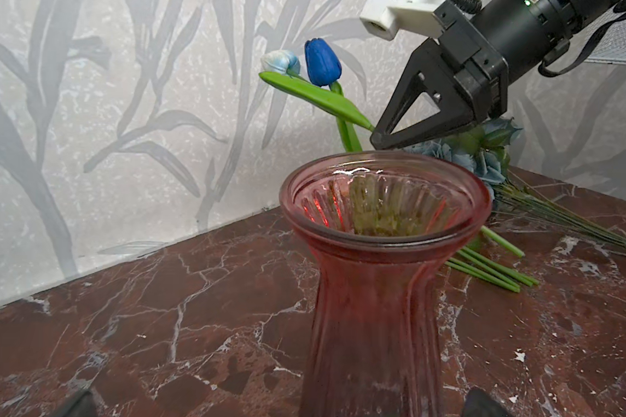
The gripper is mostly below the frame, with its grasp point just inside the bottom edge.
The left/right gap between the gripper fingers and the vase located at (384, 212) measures 6 centimetres to the right.
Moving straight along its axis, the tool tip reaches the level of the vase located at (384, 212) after 13 centimetres.
